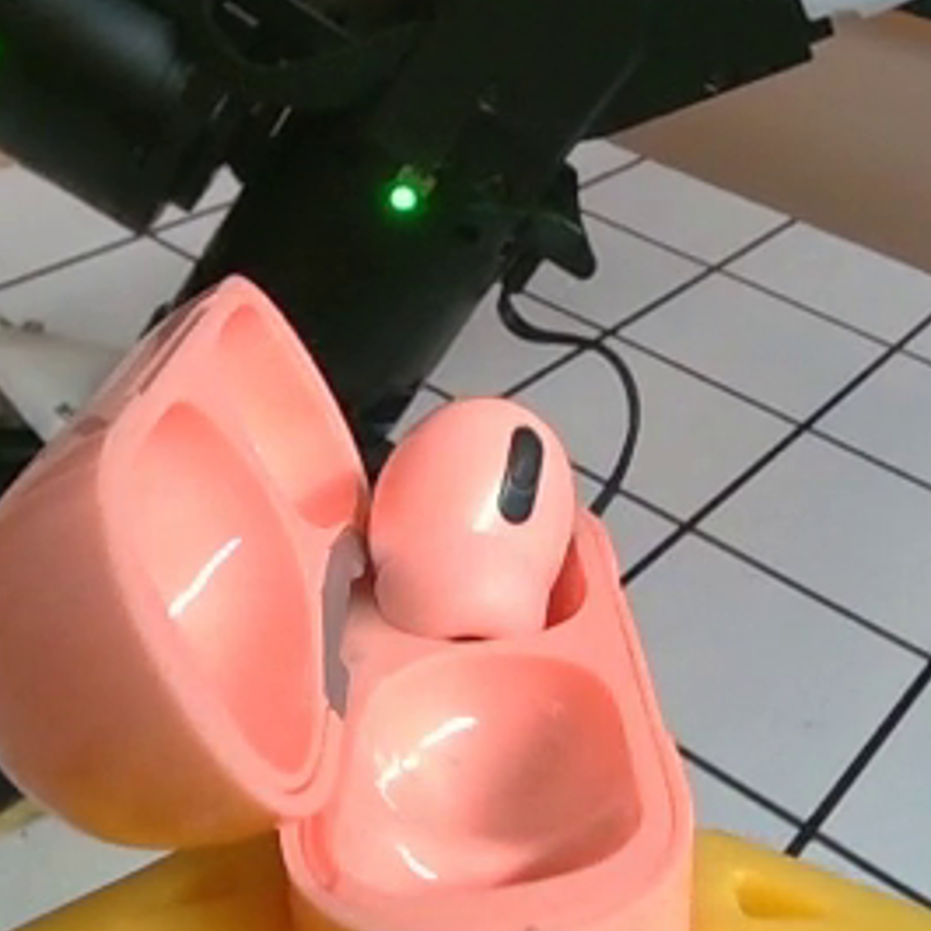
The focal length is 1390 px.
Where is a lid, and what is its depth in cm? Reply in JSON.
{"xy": [141, 586], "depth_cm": 6.2}
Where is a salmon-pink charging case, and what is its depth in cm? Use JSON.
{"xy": [484, 817], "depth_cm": 7.8}
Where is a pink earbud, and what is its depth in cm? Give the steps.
Pixel: (470, 533)
Edge pixels: (369, 519), (572, 519)
Apparent size = 572 - 369 = 203 px
Actual size ~ 1.5 cm
Depth = focal length * actual size / apparent size = 1390 * 1.5 / 203 = 10.3 cm
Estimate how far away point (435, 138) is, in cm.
25.0
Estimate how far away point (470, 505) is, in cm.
9.6
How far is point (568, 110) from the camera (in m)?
0.24
